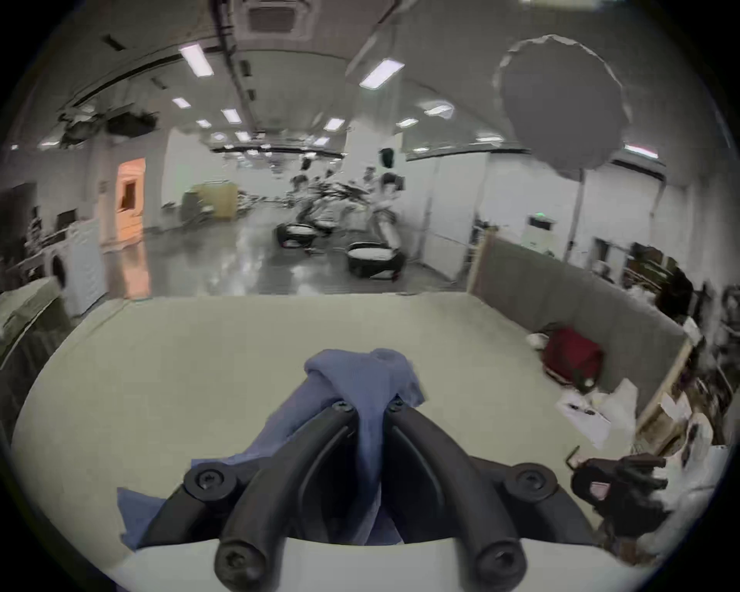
Q: please estimate depth for point column 463, row 190
Options: 5.2 m | 2.4 m
A: 2.4 m
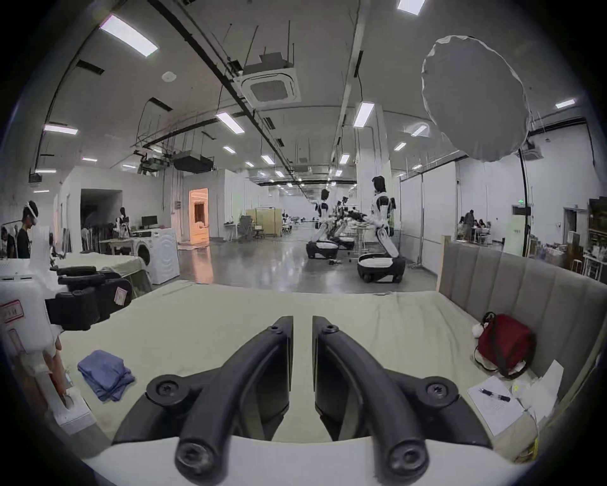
Q: please estimate depth for point column 306, row 185
Options: 8.2 m | 13.5 m | 3.0 m | 5.0 m
A: 8.2 m
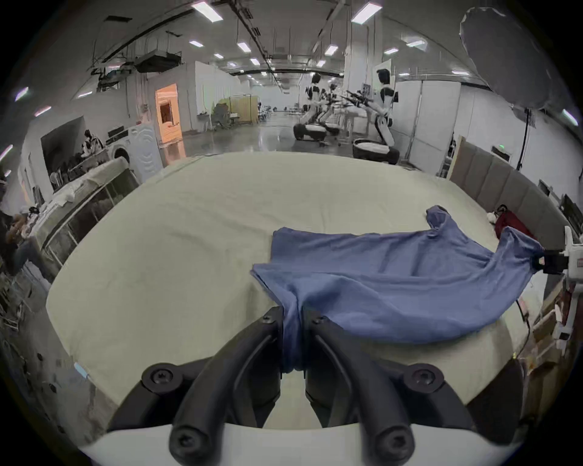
Q: please estimate depth for point column 361, row 231
Roughly is fine.
A: 0.4 m.
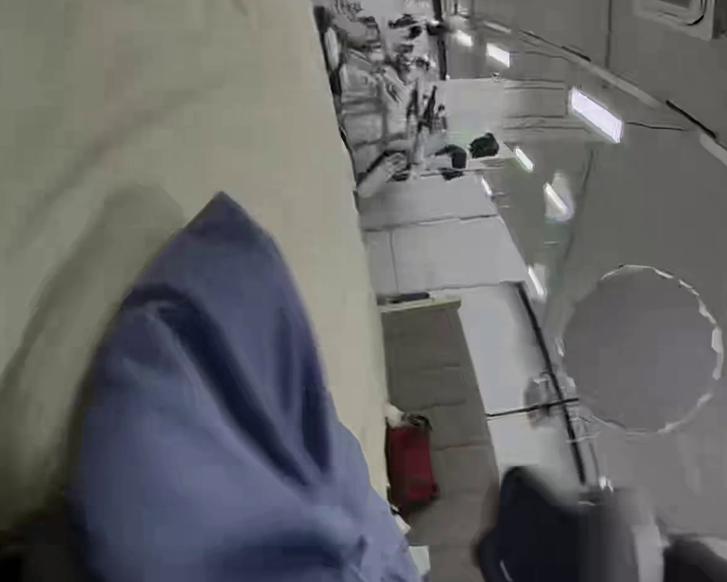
Q: please estimate depth for point column 585, row 190
Options: 4.2 m | 10.2 m | 2.7 m | 6.6 m
A: 6.6 m
